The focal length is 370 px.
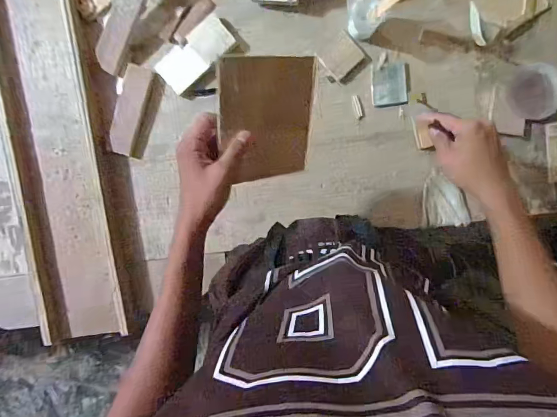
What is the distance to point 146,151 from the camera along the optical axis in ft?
2.324

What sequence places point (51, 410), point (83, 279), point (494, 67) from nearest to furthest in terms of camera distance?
point (494, 67)
point (83, 279)
point (51, 410)

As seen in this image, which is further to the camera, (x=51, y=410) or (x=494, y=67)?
(x=51, y=410)

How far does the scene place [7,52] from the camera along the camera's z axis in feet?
2.247

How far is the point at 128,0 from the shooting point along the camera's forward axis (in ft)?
2.117

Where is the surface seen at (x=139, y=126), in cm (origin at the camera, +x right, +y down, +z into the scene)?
(-25.4, -15.0, 69.7)

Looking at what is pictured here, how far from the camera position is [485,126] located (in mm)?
461

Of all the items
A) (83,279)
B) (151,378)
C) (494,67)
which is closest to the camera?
(151,378)

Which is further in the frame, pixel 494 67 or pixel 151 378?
pixel 494 67

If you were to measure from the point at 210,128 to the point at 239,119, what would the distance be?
1.47 inches

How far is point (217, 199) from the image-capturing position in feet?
1.459

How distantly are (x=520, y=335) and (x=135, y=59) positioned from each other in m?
0.721

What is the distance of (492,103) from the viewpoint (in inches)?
26.04

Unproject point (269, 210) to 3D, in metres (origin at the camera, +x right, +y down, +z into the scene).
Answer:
(-0.016, 0.004, 0.713)

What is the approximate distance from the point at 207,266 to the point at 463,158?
47.7cm

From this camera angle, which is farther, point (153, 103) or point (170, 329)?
point (153, 103)

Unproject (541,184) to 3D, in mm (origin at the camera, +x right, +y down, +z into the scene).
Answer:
(492, -45, 670)

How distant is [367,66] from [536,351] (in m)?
0.511

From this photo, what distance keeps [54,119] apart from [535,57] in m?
0.889

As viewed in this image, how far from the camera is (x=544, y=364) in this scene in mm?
384

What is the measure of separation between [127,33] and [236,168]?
15.21 inches

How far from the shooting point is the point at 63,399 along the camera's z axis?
6.252 feet

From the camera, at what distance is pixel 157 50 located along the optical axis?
2.220ft
